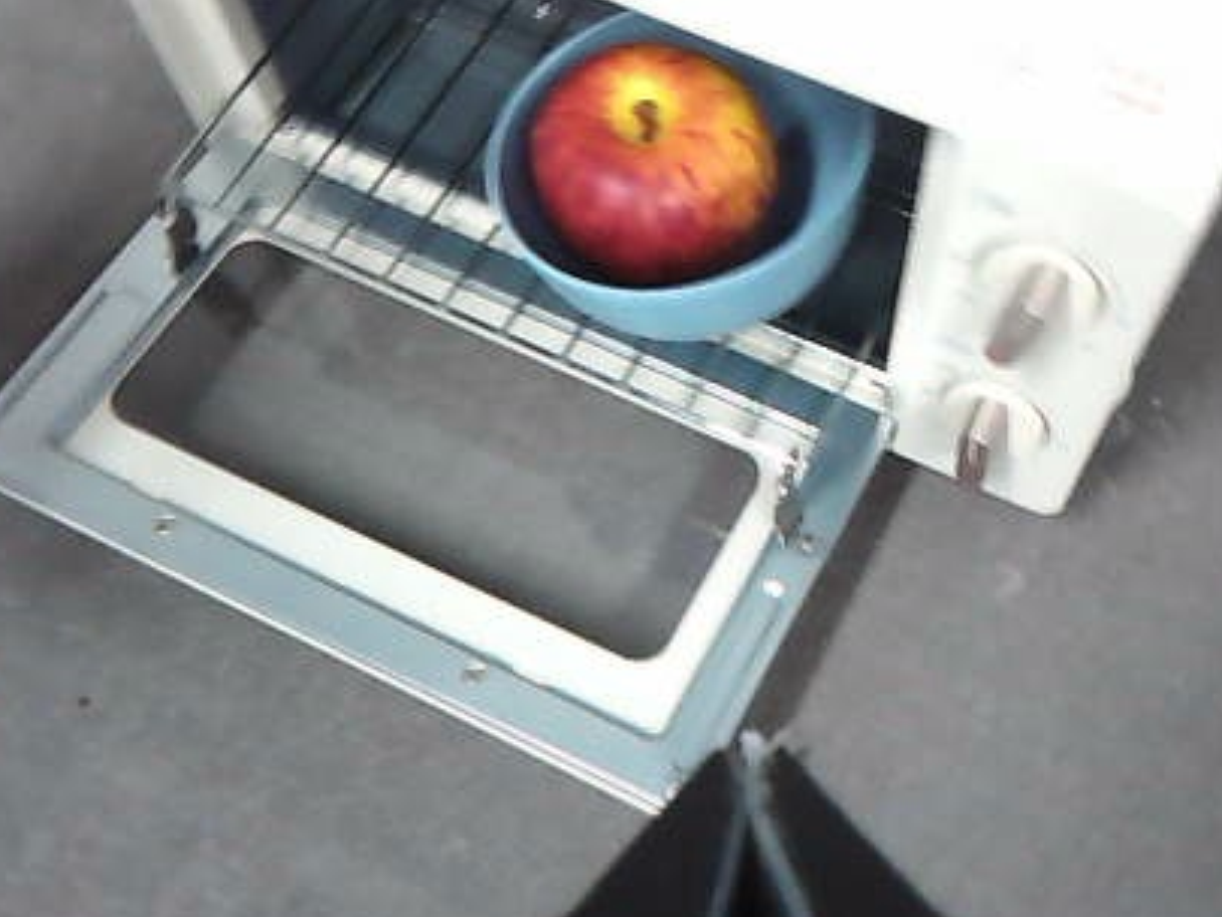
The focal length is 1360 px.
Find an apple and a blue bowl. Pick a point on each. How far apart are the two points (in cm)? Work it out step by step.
Apple: at (653, 149), depth ~ 39.9 cm
Blue bowl: at (828, 131), depth ~ 42.2 cm
Gap in the image plane ~ 5.4 cm
Depth gap = 42.2 - 39.9 = 2.3 cm
Total distance = sqrt(gap in the image plane**2 + depth gap**2) = sqrt(5.4**2 + 2.3**2) = 5.9 cm
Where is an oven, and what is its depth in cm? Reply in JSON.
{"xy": [318, 396], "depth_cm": 53.5}
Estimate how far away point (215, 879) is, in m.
0.456
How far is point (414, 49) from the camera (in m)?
0.541
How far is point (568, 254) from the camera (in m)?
0.429
